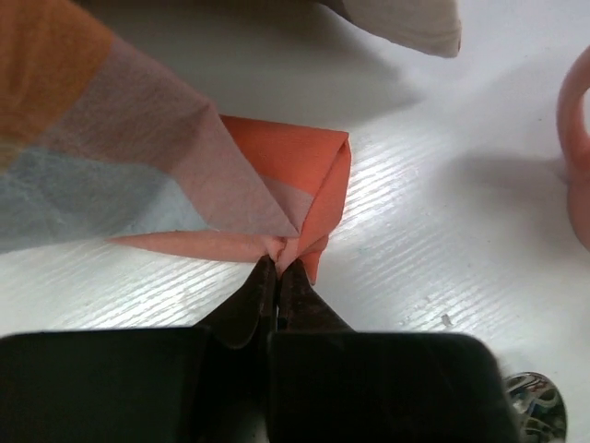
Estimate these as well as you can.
Depth to the surface at [310, 153], please.
A. 1 inch
B. 5 inches
C. 12 inches
D. 3 inches
B
Depth to the surface at [334, 324], please.
A. 3 inches
B. 5 inches
A
Depth to the surface at [122, 33], please.
A. 4 inches
B. 6 inches
B
Depth to the surface at [223, 233], please.
A. 9 inches
B. 5 inches
C. 14 inches
D. 3 inches
B
Depth to the surface at [155, 46], please.
A. 6 inches
B. 10 inches
A
Depth to the surface at [172, 136], please.
A. 5 inches
B. 3 inches
A
Is the surface at [211, 294] less than 11 inches away from where the picture was taken?
A. Yes
B. No
A
Please estimate how far the surface at [211, 294] lies from the surface at [155, 46].
A. 14 inches
B. 8 inches
C. 4 inches
D. 2 inches
C
